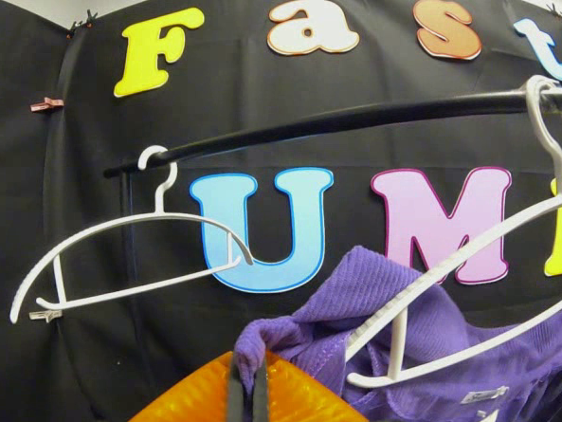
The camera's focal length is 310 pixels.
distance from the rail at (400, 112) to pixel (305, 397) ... 0.201 m
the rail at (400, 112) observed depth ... 0.194 m
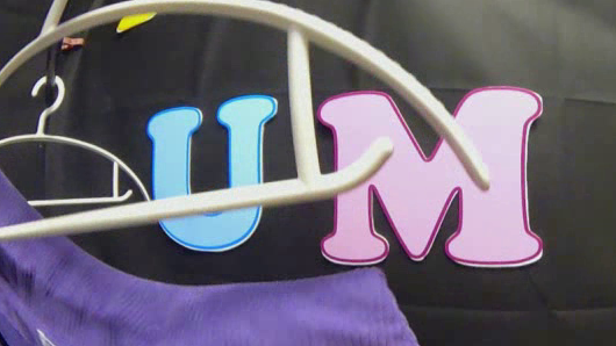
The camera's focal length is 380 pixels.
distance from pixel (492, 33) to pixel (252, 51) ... 0.417 m
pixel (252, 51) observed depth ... 0.658 m
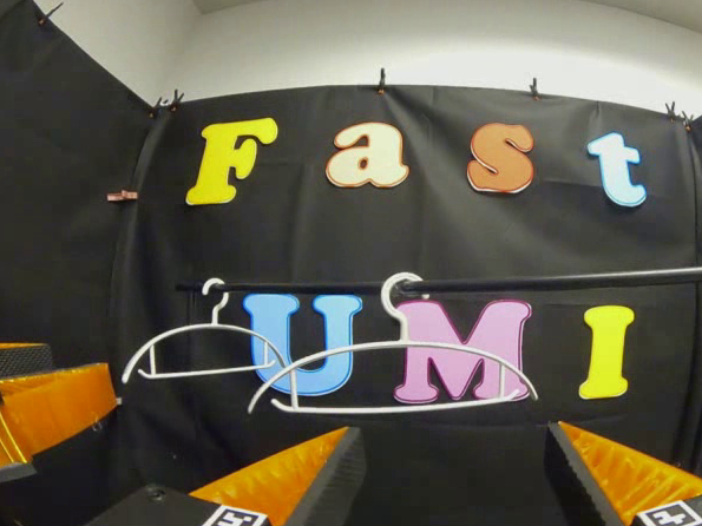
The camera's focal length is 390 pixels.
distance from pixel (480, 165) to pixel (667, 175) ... 0.632 m
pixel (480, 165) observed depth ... 0.952 m
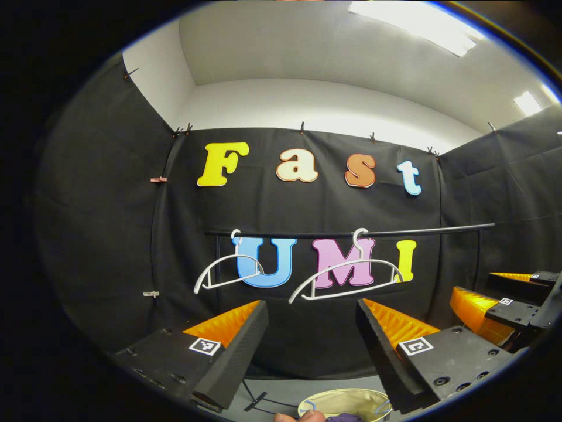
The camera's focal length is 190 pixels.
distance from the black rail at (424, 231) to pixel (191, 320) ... 1.209 m
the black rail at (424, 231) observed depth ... 0.379 m
